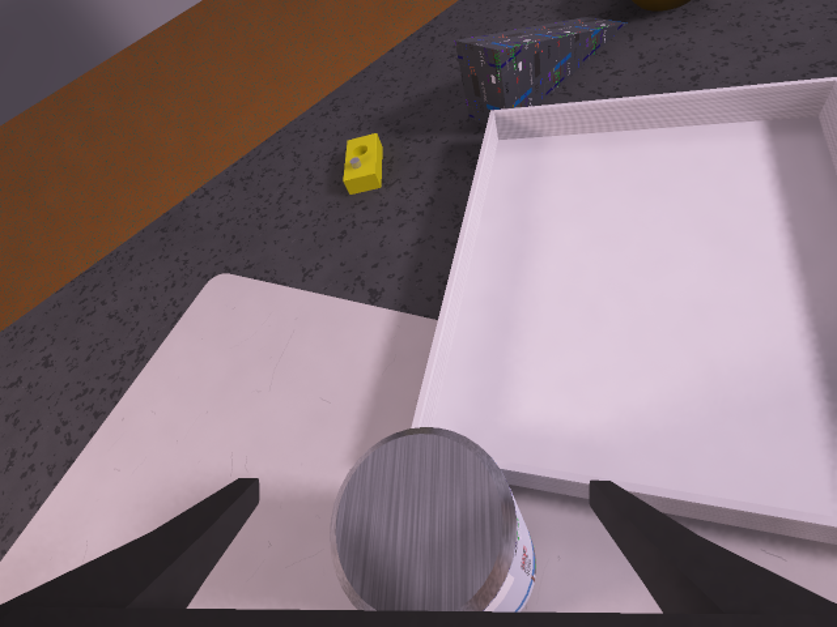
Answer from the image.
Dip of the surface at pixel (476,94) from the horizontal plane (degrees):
90 deg
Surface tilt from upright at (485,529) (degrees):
90 deg
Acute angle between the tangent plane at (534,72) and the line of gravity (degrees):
0 deg
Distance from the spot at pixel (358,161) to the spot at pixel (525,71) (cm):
17.3 centimetres
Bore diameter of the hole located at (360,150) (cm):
1.6 centimetres
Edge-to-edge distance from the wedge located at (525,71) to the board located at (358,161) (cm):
9.5 centimetres
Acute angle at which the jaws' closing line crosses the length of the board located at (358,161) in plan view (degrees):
88 deg
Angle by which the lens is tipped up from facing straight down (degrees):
37 deg
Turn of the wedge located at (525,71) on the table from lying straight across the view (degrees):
44 deg
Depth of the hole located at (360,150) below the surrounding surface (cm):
0.7 centimetres
